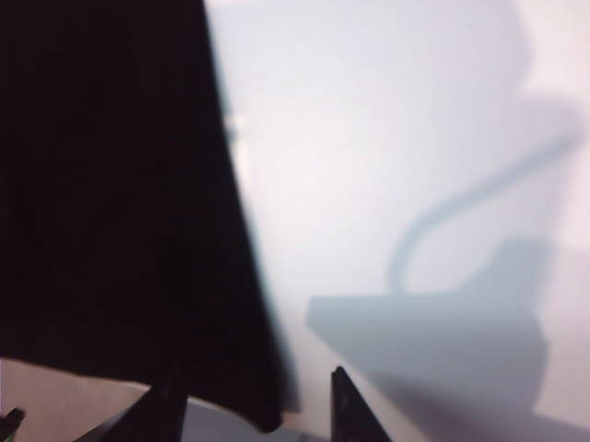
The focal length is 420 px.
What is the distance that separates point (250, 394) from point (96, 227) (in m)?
0.090

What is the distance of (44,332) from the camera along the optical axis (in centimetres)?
20.7

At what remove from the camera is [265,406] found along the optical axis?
15.2 cm

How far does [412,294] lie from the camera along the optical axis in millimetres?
117

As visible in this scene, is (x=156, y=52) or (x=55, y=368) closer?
(x=156, y=52)

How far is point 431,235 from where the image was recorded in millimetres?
111

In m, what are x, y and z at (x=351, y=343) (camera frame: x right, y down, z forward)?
(0.016, 0.039, 0.130)

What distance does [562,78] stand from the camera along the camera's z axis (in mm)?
90

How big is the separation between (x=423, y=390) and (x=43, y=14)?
0.184 m

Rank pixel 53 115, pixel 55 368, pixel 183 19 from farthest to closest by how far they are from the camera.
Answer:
pixel 55 368
pixel 53 115
pixel 183 19

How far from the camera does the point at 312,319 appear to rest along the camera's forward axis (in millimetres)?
134

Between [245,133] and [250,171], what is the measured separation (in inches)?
0.46

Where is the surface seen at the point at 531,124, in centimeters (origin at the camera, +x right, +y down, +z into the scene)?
(5.2, -2.1, 9.5)

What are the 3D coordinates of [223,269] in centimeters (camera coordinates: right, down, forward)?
(-2.7, 1.7, 14.6)

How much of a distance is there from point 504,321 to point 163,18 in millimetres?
132

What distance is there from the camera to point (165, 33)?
0.133 m

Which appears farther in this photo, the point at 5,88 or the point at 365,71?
the point at 5,88

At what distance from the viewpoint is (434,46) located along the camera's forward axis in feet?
0.327

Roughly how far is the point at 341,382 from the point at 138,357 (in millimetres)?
114

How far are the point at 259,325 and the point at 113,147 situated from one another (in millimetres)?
84

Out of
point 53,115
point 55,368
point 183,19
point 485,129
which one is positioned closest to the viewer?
point 485,129

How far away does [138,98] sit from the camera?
14.4 centimetres
